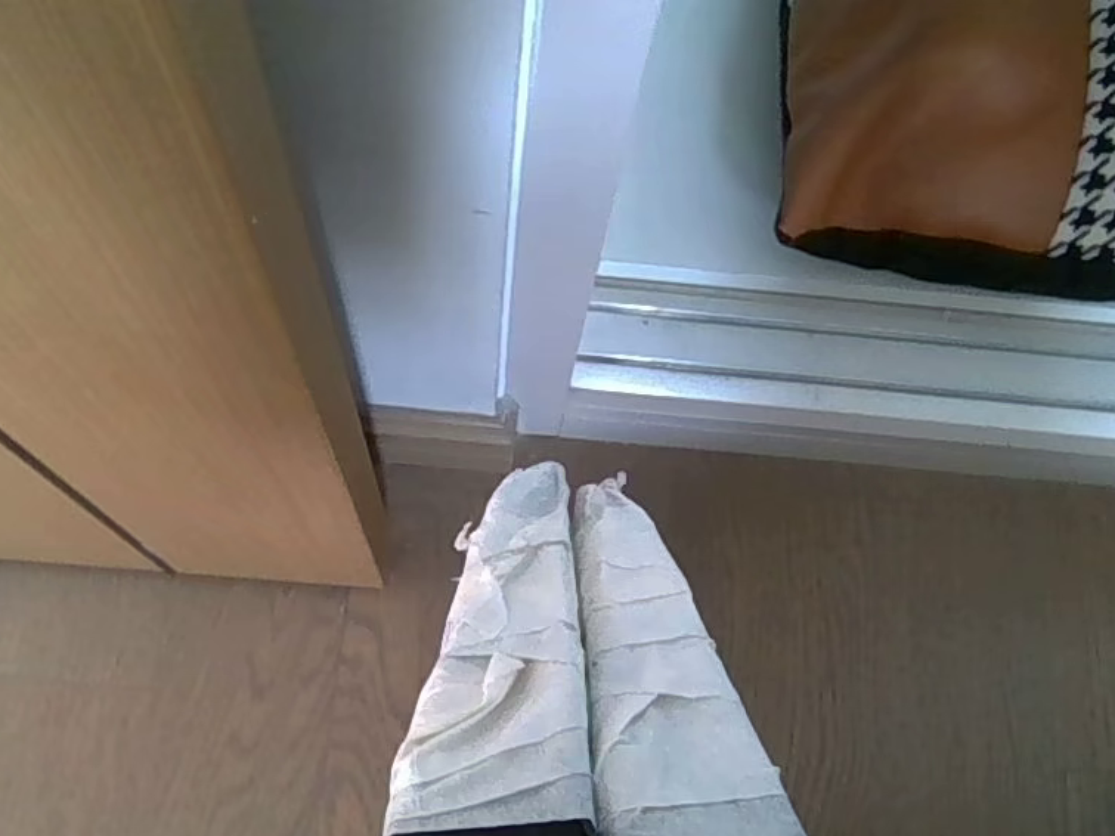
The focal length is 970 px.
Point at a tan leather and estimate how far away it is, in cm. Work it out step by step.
Pixel: (937, 83)
Edges: (790, 111), (1081, 127)
Span in pixels = √((1081 - 790)² + (127 - 111)²) = 291 px
Real span ≈ 18.0 cm
Depth = focal length · real span / span in pixels = 970 · 18.0 / 291 = 60.0 cm
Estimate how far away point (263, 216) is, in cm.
28.5
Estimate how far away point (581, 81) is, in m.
0.390
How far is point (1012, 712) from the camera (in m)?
0.714
